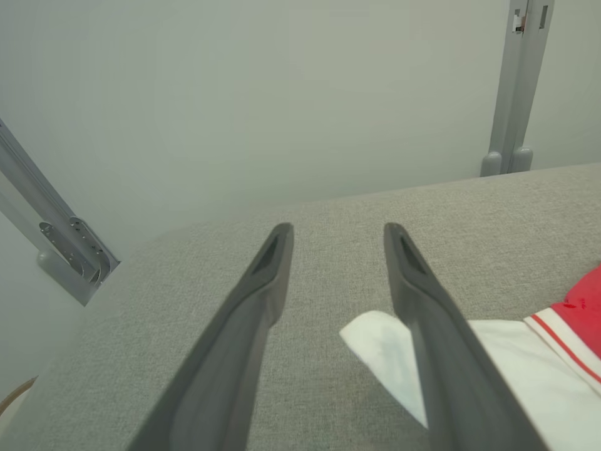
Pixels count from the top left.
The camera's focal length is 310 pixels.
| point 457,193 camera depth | 346 mm |
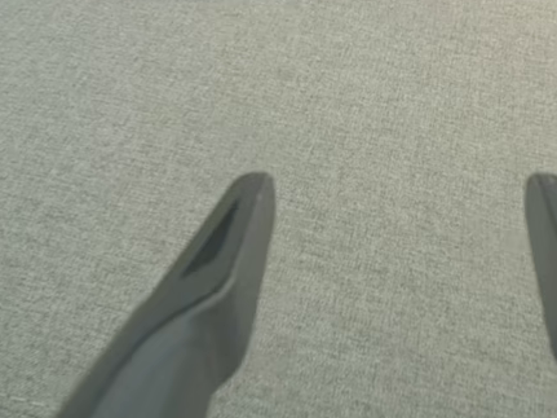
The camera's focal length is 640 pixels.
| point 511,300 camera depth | 212 mm |
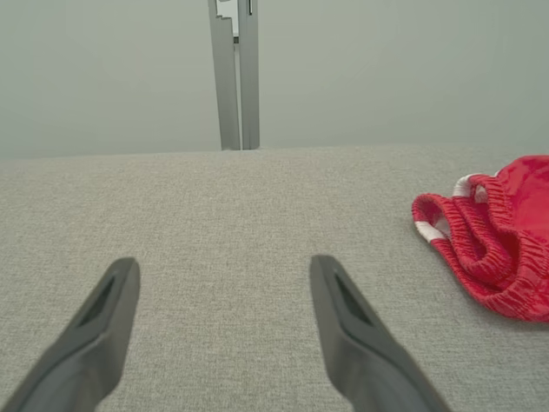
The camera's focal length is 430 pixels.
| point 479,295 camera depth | 281 mm |
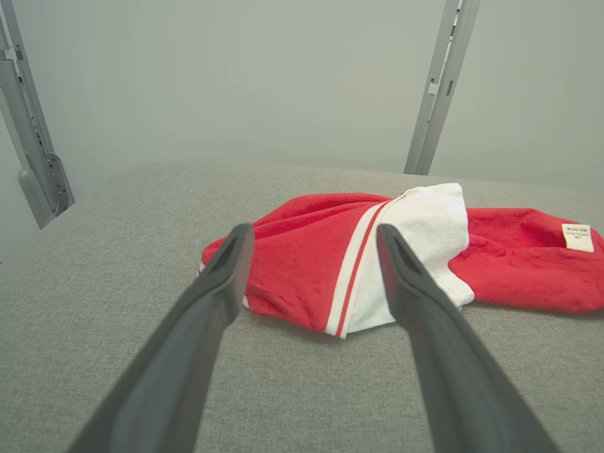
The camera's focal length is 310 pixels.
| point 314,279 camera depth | 247 mm |
